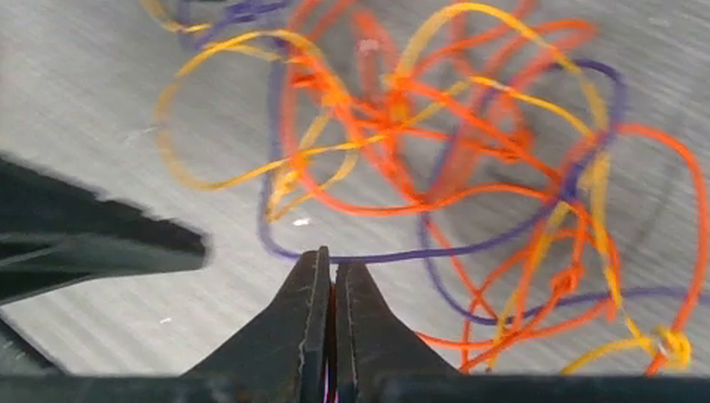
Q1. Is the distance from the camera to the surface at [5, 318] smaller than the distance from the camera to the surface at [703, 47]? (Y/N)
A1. N.

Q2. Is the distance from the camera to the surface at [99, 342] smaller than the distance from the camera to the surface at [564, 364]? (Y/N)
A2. N.

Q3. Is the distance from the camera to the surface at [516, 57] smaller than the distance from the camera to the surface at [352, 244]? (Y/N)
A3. Y.

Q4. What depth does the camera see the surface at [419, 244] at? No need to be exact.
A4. About 206 millimeters.

